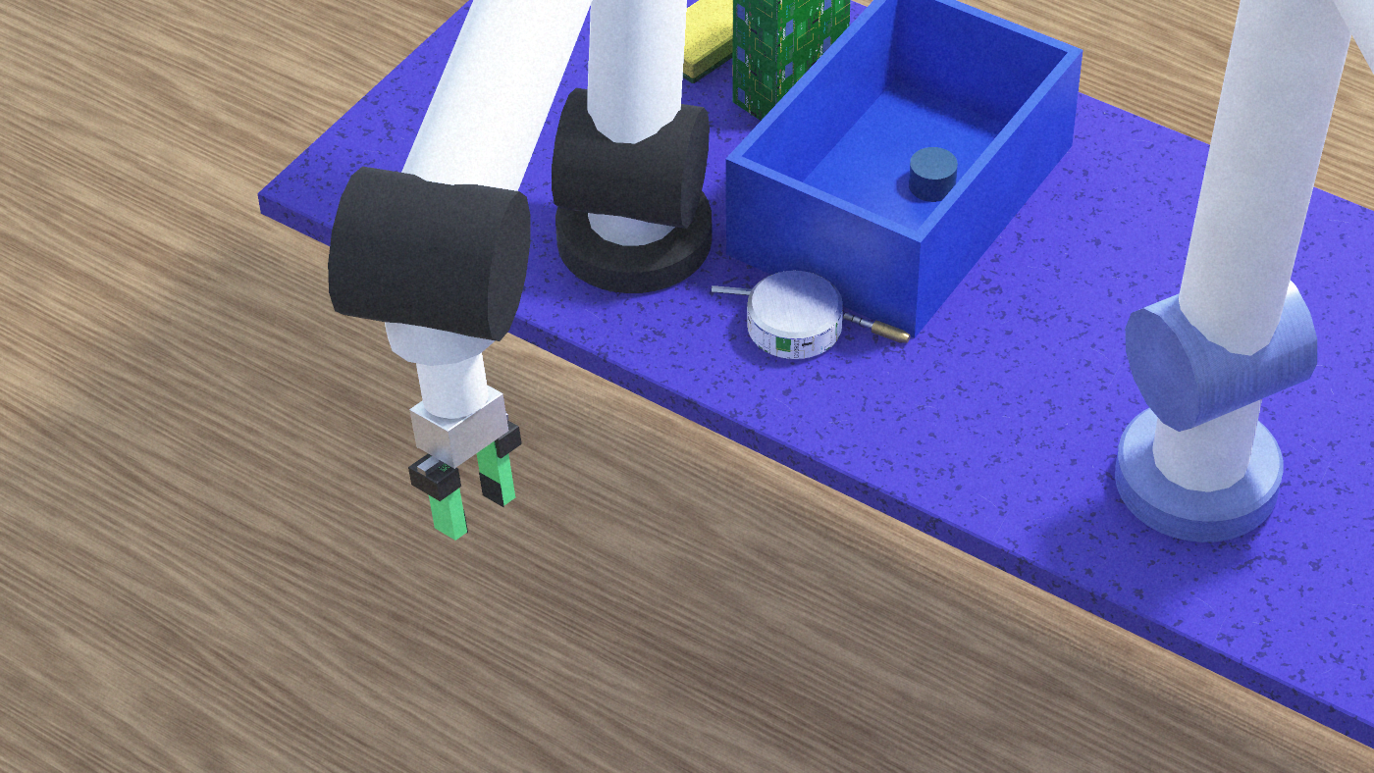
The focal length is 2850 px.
Query: Work out which of the plug at (880, 329) and pixel (305, 668) is closer to the camera.
Result: plug at (880, 329)
Query: Estimate the true distance between the can at (794, 315) and the cylinder at (932, 174). Measure in metres.
Result: 0.23
Query: distance pixel (305, 668) and the plug at (880, 329)
Measure in metres.
Result: 0.95
Query: please estimate depth for the cylinder at (932, 174)
Measure in metres.
Result: 2.65
